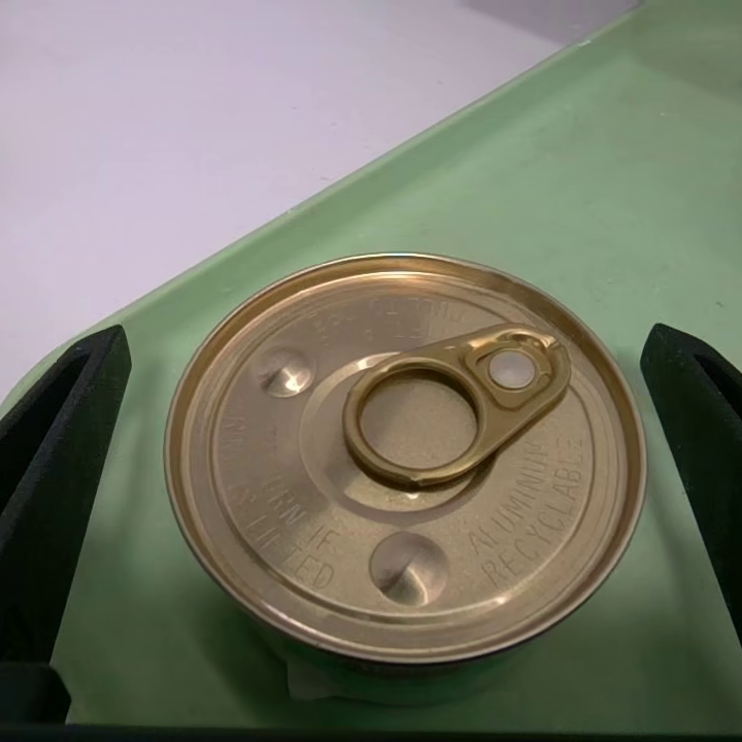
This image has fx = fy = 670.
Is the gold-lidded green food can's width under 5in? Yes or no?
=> Yes
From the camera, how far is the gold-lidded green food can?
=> ~3.4in
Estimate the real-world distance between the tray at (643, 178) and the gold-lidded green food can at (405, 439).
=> ~4.9in
